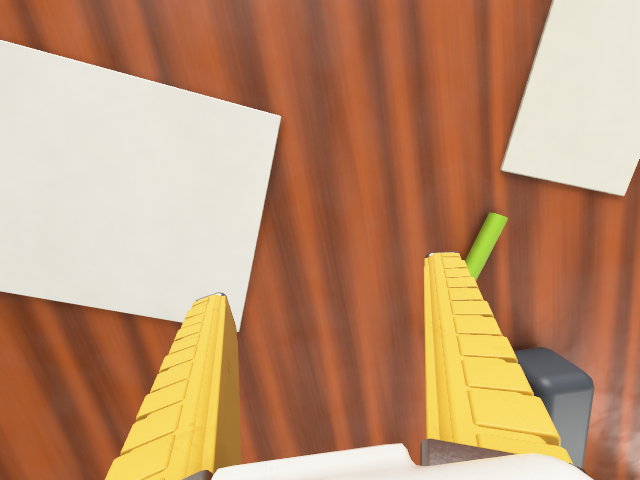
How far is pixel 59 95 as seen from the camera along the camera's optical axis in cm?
20.0

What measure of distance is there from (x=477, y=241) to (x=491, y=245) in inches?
0.45

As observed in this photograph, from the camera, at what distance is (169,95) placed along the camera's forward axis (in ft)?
0.674

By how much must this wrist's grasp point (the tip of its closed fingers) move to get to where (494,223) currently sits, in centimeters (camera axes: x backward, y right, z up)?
(-7.0, 15.3, 4.8)

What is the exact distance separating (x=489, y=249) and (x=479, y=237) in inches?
0.53

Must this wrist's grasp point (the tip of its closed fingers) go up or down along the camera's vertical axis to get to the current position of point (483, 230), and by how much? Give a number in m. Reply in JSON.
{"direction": "up", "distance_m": 0.042}

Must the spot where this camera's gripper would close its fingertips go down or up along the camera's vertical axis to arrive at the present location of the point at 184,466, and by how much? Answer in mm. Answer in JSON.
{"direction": "down", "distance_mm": 17}

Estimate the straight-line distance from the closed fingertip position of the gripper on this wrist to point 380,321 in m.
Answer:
0.123

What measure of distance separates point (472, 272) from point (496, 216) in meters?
0.055

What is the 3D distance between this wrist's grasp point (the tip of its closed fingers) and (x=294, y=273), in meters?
0.086

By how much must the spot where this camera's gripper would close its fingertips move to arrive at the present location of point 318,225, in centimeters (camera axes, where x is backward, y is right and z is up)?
(-7.3, -0.6, 4.7)

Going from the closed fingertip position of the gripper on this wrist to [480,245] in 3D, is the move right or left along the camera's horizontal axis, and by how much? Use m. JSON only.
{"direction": "right", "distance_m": 0.143}

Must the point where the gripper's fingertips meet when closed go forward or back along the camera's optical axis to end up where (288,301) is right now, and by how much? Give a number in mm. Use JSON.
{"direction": "forward", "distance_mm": 86}

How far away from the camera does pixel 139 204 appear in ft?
0.724

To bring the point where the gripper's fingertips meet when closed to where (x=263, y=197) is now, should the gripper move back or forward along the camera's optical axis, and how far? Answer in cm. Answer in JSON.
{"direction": "forward", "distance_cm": 6.2}

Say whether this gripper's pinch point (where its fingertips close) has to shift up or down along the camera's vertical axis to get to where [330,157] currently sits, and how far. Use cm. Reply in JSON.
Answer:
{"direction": "up", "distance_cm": 10.5}

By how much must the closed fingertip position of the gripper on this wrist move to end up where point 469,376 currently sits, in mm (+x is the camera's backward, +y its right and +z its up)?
(100, 33, 0)

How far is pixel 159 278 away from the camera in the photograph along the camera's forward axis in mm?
235

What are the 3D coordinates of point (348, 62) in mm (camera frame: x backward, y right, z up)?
(-212, 23, 144)

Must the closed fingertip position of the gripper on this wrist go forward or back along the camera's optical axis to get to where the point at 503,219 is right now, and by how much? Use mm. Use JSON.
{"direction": "forward", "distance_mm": 68}
